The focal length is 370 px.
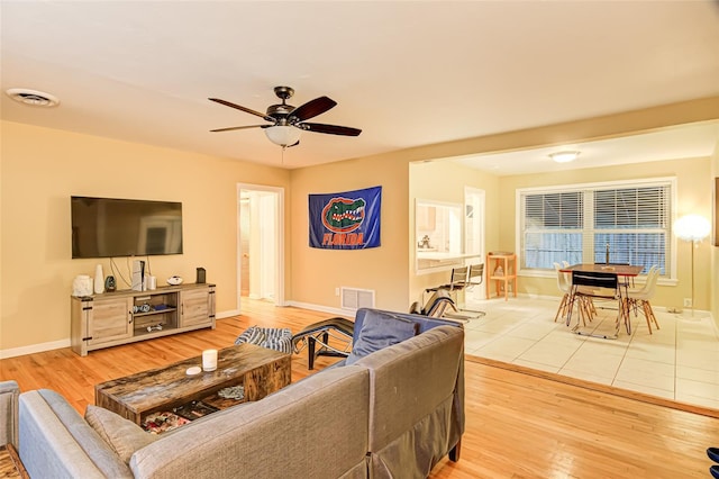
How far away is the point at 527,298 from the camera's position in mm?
7613

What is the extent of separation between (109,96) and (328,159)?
3.12m

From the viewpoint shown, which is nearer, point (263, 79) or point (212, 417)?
point (212, 417)

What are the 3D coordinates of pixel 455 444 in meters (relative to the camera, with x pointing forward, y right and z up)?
(2.15, 0.55, -1.18)

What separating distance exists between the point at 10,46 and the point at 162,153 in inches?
109

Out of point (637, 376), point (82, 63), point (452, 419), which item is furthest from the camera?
point (637, 376)

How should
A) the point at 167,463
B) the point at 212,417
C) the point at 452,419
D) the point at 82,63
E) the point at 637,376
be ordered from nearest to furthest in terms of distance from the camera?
the point at 167,463
the point at 212,417
the point at 452,419
the point at 82,63
the point at 637,376

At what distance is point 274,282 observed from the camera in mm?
7180

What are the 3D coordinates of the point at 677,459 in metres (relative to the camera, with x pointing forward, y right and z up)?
(2.20, 1.88, -1.30)

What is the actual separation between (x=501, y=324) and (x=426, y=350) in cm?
399

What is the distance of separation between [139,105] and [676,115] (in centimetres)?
484

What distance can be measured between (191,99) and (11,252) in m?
2.69

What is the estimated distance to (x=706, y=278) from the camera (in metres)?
6.08

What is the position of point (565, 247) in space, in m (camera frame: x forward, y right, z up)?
(7.46, 4.12, -0.17)

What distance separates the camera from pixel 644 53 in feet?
8.04

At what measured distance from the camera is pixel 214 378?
7.83 feet

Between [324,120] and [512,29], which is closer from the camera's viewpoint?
[512,29]

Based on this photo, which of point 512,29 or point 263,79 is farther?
point 263,79

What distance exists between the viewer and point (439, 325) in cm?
232

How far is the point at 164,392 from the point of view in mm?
2168

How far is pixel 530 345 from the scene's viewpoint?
172 inches

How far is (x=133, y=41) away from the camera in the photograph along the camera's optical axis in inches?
90.0

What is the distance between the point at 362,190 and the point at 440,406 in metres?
4.01
